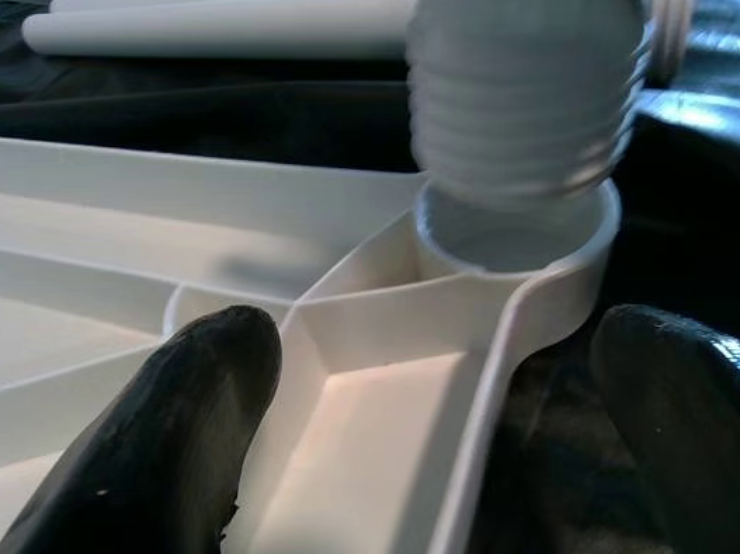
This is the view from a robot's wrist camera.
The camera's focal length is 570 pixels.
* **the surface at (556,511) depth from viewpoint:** 0.12 meters
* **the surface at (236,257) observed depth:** 0.21 meters
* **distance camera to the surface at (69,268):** 0.19 meters
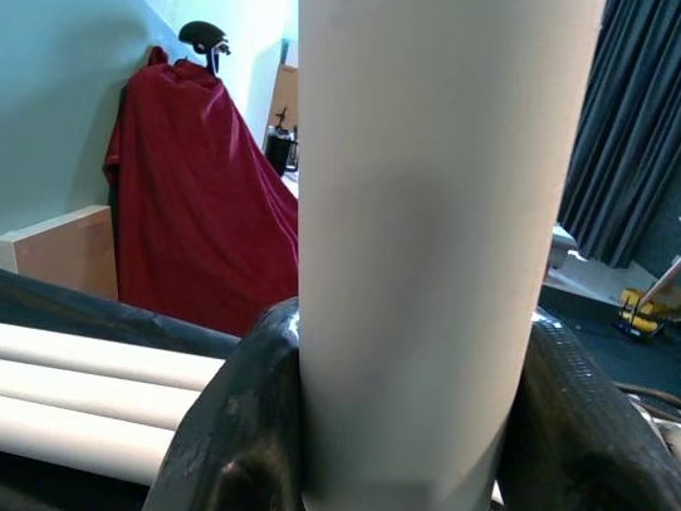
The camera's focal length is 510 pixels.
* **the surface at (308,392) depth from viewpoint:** 0.07 meters
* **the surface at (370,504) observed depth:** 0.07 meters
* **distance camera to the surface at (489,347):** 0.06 meters
